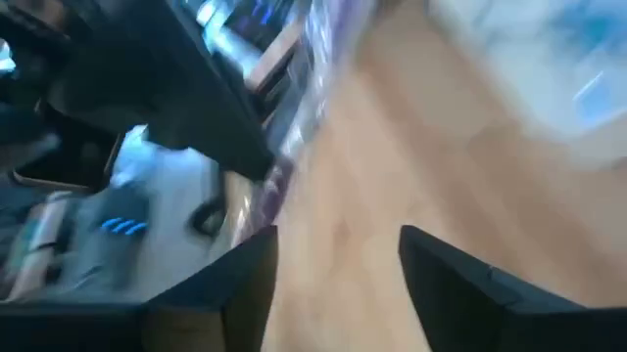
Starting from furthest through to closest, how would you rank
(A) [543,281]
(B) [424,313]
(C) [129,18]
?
(A) [543,281]
(C) [129,18]
(B) [424,313]

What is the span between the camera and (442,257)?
0.08 meters

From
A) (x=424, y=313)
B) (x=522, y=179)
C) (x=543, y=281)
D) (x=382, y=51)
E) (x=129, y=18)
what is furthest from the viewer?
(x=382, y=51)

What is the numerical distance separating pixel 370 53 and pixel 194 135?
38.9cm

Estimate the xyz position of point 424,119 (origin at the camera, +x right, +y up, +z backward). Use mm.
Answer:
(121, 66, -350)

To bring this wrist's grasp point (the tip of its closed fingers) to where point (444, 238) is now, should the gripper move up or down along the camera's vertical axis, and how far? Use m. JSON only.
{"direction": "down", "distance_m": 0.035}

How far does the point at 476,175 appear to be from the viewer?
288 millimetres

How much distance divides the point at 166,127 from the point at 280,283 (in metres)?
0.34

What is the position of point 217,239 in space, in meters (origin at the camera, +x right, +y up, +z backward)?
(-0.181, -0.110, -0.582)

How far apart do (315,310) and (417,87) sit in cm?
28.5

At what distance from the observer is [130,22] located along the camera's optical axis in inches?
4.55

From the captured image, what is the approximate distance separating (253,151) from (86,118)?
6.7cm

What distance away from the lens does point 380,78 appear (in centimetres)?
42.2

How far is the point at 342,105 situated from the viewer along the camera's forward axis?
45.9cm

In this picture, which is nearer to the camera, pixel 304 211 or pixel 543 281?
pixel 543 281

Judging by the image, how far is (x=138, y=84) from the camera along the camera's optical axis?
0.13m

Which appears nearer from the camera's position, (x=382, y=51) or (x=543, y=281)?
(x=543, y=281)

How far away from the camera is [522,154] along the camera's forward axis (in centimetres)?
26.6

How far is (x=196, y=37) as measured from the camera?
125 millimetres

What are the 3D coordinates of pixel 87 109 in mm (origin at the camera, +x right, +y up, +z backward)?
(-88, 27, -122)

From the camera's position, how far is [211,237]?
0.60m

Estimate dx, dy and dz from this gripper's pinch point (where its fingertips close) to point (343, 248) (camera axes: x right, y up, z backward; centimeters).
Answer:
(2.2, -6.2, -25.8)

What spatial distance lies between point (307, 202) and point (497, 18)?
298 millimetres

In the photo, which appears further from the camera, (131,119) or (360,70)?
(360,70)

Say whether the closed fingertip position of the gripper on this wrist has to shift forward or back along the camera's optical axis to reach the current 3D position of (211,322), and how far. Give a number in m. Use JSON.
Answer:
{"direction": "back", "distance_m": 0.059}

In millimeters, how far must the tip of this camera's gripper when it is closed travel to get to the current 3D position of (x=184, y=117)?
77

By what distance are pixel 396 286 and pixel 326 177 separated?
0.18 m
